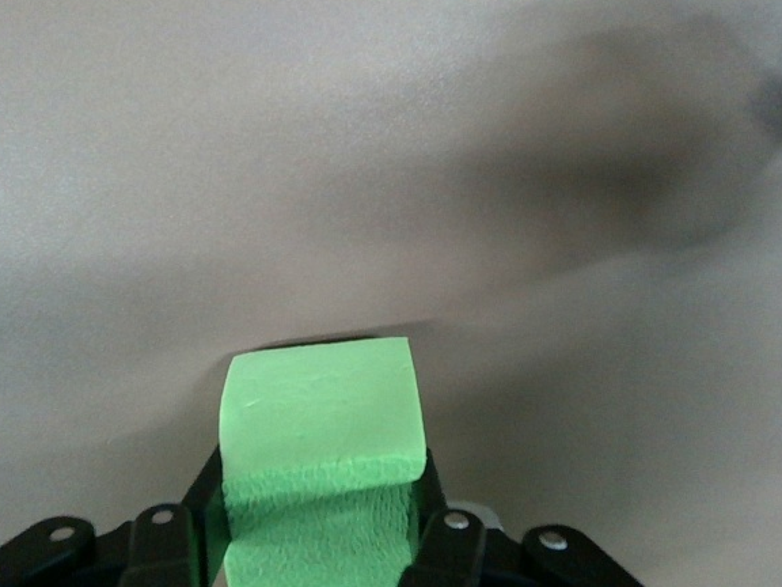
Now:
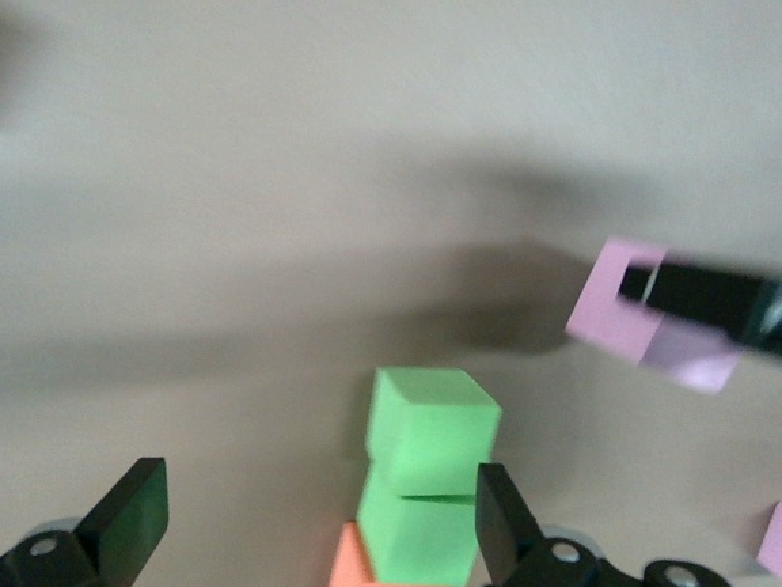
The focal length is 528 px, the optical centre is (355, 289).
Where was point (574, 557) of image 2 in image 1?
on the gripper
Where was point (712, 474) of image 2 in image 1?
out of view
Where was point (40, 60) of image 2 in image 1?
out of view
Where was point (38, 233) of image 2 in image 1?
out of view
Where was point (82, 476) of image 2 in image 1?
out of view
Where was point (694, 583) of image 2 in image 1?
on the gripper
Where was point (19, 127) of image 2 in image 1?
out of view
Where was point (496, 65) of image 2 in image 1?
out of view
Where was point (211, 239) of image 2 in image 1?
out of view
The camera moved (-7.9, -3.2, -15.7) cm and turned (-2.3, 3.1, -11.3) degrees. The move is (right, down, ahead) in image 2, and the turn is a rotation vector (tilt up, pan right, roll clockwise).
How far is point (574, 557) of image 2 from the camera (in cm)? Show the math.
Match in image 1: it moves with the camera, so can't triangulate
Depth by eye ≈ 10.3 cm
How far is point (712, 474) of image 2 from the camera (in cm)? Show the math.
Match in image 1: out of view, so can't triangulate
Depth by eye ≈ 42.6 cm
